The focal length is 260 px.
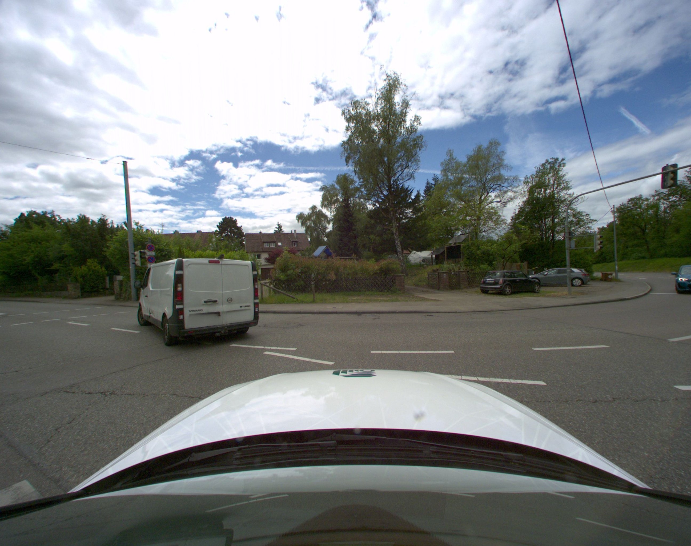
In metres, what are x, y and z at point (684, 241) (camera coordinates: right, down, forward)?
(62.23, -5.57, 48.16)

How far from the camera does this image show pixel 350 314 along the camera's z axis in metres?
9.89

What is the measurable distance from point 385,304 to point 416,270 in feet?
44.1

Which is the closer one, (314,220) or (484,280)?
(484,280)

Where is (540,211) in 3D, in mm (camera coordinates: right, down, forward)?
(22530, -7000, 30645)

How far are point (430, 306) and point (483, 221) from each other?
60.4ft

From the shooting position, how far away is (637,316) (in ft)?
26.6

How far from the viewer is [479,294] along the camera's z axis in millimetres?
14416

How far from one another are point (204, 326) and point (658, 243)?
104 meters

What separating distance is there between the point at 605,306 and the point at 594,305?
609mm

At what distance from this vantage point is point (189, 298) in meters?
5.23

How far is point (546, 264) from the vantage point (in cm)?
3134

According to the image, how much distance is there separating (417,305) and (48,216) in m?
52.9

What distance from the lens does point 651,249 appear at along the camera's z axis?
6202cm

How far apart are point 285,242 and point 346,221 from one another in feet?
92.2

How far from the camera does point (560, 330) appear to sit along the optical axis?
21.1 ft

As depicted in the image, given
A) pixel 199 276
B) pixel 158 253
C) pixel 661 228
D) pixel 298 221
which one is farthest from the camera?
pixel 661 228

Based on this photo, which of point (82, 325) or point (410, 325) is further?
point (82, 325)

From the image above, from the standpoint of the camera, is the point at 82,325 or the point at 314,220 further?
the point at 314,220

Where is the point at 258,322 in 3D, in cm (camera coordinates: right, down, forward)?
(-219, 119, 618)

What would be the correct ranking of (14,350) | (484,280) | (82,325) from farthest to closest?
(484,280) → (82,325) → (14,350)

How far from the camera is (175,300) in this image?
5221 millimetres

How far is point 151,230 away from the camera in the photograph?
18225 millimetres
